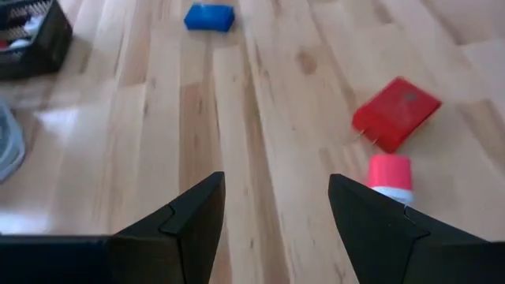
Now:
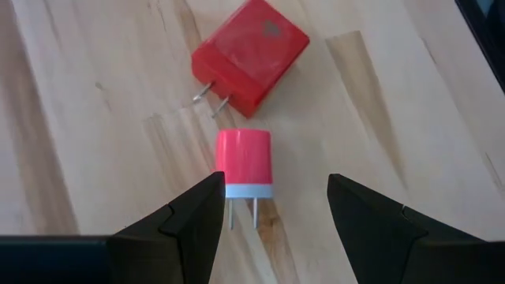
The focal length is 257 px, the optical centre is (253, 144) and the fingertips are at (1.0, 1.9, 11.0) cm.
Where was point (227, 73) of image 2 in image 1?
[378, 123]
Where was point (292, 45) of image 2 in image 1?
[426, 106]
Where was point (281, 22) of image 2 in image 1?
[416, 92]
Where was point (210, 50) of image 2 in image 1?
[365, 110]
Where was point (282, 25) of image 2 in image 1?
[418, 94]
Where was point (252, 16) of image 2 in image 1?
[395, 89]
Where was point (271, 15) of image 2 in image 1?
[409, 88]
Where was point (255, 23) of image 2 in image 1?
[397, 93]
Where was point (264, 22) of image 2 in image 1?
[404, 92]
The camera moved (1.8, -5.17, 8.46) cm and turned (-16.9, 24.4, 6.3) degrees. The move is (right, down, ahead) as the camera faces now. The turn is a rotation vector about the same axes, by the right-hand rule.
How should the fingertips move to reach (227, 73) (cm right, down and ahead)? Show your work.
Same point in image 1: (378, 123)
Lens distortion: small
Without the rotation = (378, 123) rotated by (16.9, -24.4, -6.3) degrees = (257, 40)
Disparity in y = 40 - 73 = -33 px
Pixels from centre = 40 - 144 = -104 px
Depth = (focal length * move down - pixels from centre * move ahead) / disparity = (257 * (-5.17) - (-104) * 8.46) / (-33) = (-1328.69 - (-879.84)) / (-33) = -448.85 / (-33) = 13.6 cm
Right of the camera = (x - centre x) * depth / focal length = (227 - 253) * 13.6 / 257 = -1.4 cm
Down from the camera = (y - centre y) * depth / focal length = (73 - 144) * 13.6 / 257 = -3.8 cm
Offset = (right, down, depth) - fingertips = (-1.4, -3.8, 13.6) - (1.0, 1.9, 11.0) = (-2.4, -5.7, 2.6) cm
Would closing now pinch that exact spot? no
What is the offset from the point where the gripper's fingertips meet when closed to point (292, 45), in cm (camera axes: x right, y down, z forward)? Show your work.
Same point in image 1: (426, 106)
Lens distortion: small
Without the rotation = (426, 106) rotated by (16.9, -24.4, -6.3) degrees = (296, 23)
Disparity in y = 23 - 45 = -22 px
Pixels from centre = 23 - 144 = -121 px
Depth = (focal length * move down - pixels from centre * move ahead) / disparity = (257 * (-5.17) - (-121) * 8.46) / (-22) = (-1328.69 - (-1023.66)) / (-22) = -305.03 / (-22) = 13.9 cm
Right of the camera = (x - centre x) * depth / focal length = (292 - 253) * 13.9 / 257 = 2.1 cm
Down from the camera = (y - centre y) * depth / focal length = (45 - 144) * 13.9 / 257 = -5.4 cm
Offset = (right, down, depth) - fingertips = (2.1, -5.4, 13.9) - (1.0, 1.9, 11.0) = (1.1, -7.3, 2.9) cm
Would closing now pinch that exact spot? no
